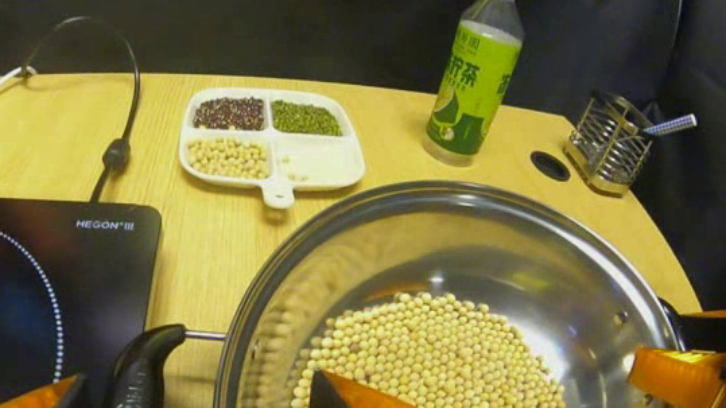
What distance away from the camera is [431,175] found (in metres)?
0.380

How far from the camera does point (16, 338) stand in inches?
5.16

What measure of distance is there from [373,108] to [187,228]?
0.265m

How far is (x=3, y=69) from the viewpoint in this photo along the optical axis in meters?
0.392

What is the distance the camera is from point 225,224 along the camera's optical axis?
279mm

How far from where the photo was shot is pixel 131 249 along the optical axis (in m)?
0.191

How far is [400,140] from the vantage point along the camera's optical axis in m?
0.413

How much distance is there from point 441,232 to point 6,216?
0.249m

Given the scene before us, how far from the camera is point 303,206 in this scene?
311 millimetres

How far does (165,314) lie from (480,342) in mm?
183

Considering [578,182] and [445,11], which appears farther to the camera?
[445,11]

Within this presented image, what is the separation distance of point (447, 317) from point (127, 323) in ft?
0.576

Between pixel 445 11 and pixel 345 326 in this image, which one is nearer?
pixel 345 326

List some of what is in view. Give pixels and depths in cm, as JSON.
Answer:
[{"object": "pot", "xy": [441, 345], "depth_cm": 23.0}]

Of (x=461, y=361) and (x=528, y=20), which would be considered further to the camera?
(x=528, y=20)

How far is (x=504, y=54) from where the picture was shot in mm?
329

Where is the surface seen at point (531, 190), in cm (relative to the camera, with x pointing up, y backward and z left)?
(1.4, -39.9, -16.7)

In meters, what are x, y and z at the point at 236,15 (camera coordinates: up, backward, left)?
(0.267, -0.471, 0.139)
